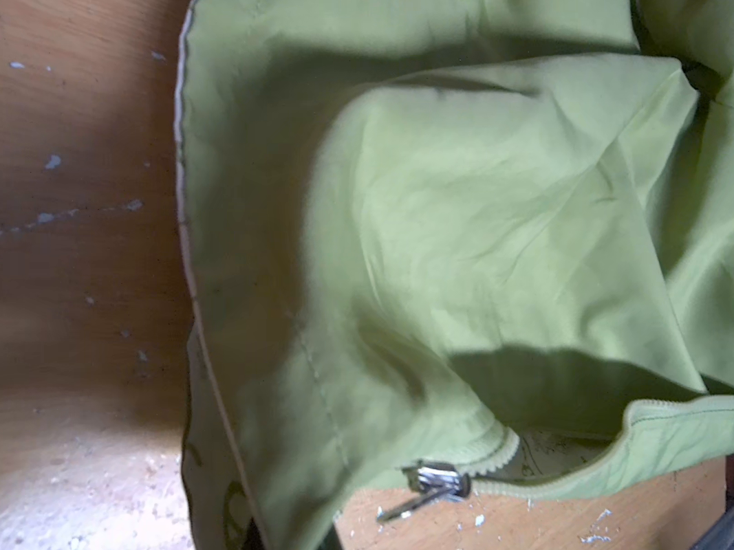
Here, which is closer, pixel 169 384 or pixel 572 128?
pixel 169 384

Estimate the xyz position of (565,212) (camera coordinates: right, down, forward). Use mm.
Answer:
(100, -30, 262)

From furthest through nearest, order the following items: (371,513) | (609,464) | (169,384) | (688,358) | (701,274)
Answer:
(701,274), (688,358), (609,464), (371,513), (169,384)

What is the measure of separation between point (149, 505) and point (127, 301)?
6.3cm

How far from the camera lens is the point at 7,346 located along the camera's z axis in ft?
0.369

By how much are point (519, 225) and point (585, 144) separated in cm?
4.5

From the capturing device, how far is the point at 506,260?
240 mm

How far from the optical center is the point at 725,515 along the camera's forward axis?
0.653 meters

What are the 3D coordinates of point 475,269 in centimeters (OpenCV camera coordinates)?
(4.8, -0.2, 22.7)

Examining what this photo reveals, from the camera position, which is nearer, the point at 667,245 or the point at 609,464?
the point at 609,464

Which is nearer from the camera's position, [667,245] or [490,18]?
[490,18]

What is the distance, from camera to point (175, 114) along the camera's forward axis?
145mm

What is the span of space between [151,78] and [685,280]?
0.306 m

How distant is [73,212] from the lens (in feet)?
0.409

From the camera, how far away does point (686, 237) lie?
0.307m

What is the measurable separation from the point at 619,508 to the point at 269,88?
1.380ft

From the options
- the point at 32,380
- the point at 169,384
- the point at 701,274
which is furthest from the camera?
the point at 701,274

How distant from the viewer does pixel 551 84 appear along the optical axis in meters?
0.217

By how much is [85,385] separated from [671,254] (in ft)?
1.040

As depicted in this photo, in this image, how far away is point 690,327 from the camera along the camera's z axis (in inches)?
12.34

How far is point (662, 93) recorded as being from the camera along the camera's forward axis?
292mm

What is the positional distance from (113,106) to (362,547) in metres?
0.195

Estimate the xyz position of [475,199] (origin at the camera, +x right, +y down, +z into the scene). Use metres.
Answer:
(0.043, -0.029, 0.204)
